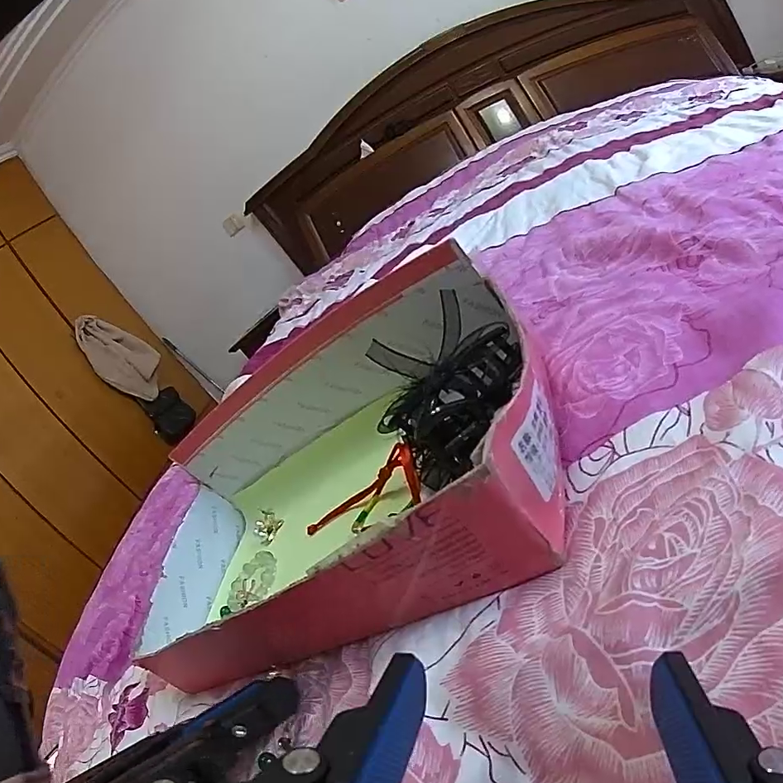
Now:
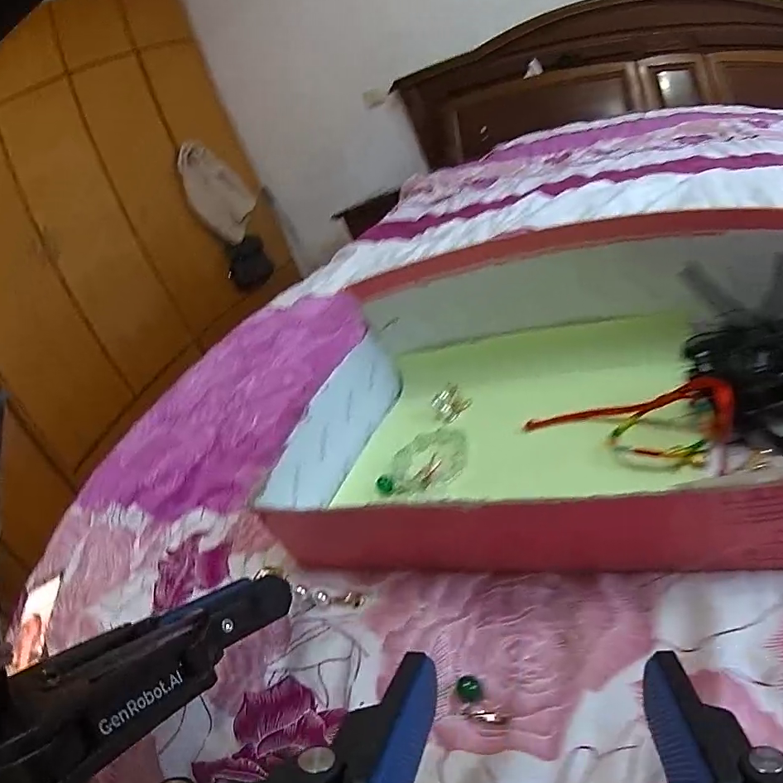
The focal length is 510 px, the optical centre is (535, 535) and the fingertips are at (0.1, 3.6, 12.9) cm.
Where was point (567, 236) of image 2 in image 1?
[295, 352]
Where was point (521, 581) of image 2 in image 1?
[300, 668]
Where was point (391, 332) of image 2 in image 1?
[218, 479]
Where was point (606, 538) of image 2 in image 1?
[320, 616]
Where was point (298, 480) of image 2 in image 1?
[168, 628]
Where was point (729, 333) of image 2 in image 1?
[416, 388]
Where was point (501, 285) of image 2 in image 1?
[274, 412]
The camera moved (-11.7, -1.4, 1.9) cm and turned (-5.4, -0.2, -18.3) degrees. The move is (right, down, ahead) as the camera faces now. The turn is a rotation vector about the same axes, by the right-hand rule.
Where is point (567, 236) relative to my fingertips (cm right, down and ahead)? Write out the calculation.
Same point in image 1: (295, 352)
Lens distortion: too large to triangulate
Depth ≈ 23.5 cm
Right of the camera ≈ 1.7 cm
Down from the camera ≈ -15.8 cm
From the fingertips = (right, down, depth) - fingertips = (1.7, -15.8, 23.5) - (0.1, 3.6, 12.9) = (1.6, -19.4, 10.6) cm
Would the fingertips close on that exact spot? no
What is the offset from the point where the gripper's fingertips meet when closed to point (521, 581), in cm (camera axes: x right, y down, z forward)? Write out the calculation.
Same point in image 1: (300, 668)
Lens distortion: too large to triangulate
Depth ≈ 20.1 cm
Right of the camera = (x - centre x) × depth / focal length = (521 - 535) × 20.1 / 510 = -0.6 cm
Down from the camera = (y - centre y) × depth / focal length = (581 - 535) × 20.1 / 510 = 1.8 cm
From the fingertips = (right, down, depth) - fingertips = (-0.6, 1.8, 20.1) - (0.1, 3.6, 12.9) = (-0.7, -1.8, 7.2) cm
Would the fingertips close on that exact spot? no
